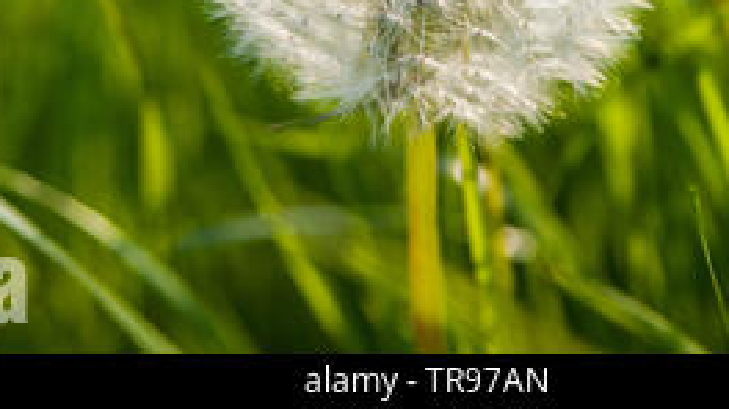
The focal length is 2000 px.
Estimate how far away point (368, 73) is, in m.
0.195
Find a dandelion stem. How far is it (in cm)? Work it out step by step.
Location: (423, 241)
Opposite edges: (418, 125), (429, 352)
Size in the image = sqrt((429 - 418)**2 + (352 - 125)**2) = 227 px
True size ~ 2.3 cm
Distance from the camera = focal length * true size / size in the image = 2000 * 2.3 / 227 = 20.3 cm
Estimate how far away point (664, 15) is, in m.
0.254
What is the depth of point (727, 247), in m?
0.238
